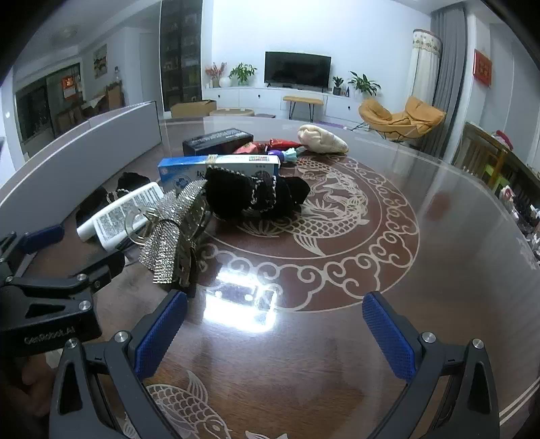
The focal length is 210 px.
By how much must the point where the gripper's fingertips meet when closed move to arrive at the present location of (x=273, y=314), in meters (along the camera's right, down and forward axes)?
(-0.002, 0.023, 0.011)

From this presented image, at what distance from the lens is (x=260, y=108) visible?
2.826 m

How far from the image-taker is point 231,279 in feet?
0.523

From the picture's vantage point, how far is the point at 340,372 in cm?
10.8

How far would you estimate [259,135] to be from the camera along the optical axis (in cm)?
41.7

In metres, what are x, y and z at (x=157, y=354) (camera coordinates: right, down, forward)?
(-0.048, 0.051, 0.064)

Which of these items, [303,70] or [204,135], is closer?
[204,135]

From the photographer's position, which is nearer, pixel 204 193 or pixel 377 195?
pixel 204 193

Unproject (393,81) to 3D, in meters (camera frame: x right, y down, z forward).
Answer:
(1.837, -2.295, 2.198)

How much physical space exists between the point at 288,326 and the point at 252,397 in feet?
0.186

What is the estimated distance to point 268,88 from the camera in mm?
2608

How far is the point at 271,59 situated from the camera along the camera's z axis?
2.444 metres

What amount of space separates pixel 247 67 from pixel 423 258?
3.664m

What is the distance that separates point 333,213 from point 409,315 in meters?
0.136

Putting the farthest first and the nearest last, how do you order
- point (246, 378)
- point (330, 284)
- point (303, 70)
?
point (303, 70), point (330, 284), point (246, 378)

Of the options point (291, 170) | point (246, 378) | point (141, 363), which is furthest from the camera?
point (291, 170)

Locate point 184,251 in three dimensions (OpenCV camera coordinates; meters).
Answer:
(-0.066, 0.016, 0.142)

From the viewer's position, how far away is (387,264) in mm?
177

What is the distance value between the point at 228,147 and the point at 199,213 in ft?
0.562

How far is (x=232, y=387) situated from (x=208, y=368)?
0.019 m

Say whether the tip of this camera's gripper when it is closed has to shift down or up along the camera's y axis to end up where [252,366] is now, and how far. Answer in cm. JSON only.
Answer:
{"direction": "down", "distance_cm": 5.0}

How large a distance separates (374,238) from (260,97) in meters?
3.250

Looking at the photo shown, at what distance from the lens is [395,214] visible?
0.773 feet

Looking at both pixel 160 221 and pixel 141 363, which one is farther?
pixel 160 221

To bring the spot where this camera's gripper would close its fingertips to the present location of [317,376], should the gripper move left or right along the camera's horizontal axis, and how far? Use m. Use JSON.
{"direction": "right", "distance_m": 0.026}

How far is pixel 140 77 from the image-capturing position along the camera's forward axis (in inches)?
112.03

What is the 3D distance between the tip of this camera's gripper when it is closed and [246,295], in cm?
3.2
